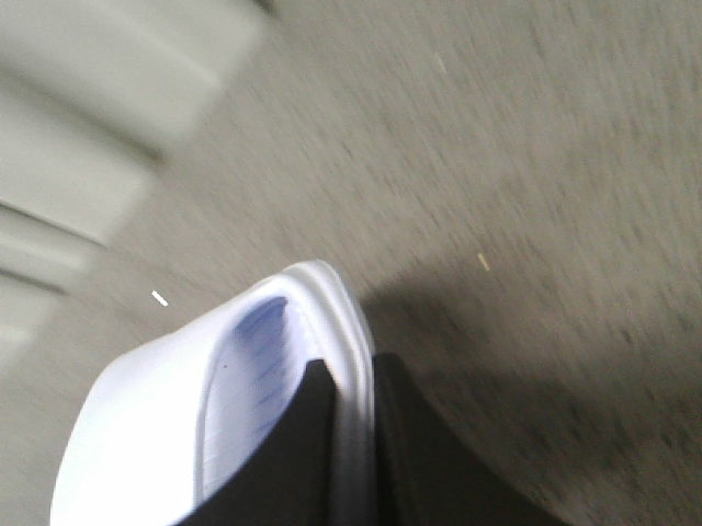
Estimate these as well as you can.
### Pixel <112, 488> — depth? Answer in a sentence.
Along the camera's viewing axis, pixel <112, 488> is 14.6 centimetres out.

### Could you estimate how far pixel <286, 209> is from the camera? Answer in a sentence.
The image puts pixel <286, 209> at a depth of 32.1 centimetres.

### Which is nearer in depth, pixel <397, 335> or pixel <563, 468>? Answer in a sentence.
When pixel <397, 335> and pixel <563, 468> are compared by distance to the camera, the closer is pixel <563, 468>.

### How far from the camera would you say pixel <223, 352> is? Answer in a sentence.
The camera sees pixel <223, 352> at a depth of 16.3 centimetres.

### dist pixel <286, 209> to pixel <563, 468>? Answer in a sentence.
A string stretched from pixel <286, 209> to pixel <563, 468> would measure 20.9 centimetres.

